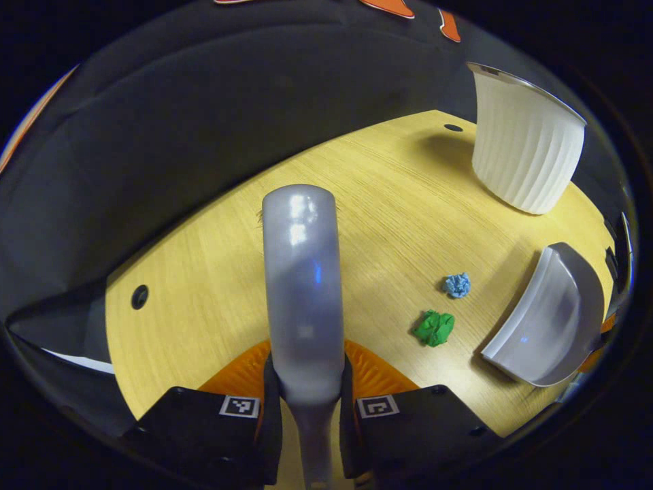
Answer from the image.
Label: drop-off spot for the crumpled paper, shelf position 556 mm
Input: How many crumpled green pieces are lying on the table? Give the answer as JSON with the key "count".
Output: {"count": 1}
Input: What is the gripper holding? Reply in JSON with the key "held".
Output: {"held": "a grey plastic handle"}
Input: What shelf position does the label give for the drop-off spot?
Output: 556 mm
Input: Please give distance of the spot near (303, 286) from pixel (296, 399).
Output: 6.9 cm.
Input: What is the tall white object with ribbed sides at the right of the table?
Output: It is a white ribbed bin.
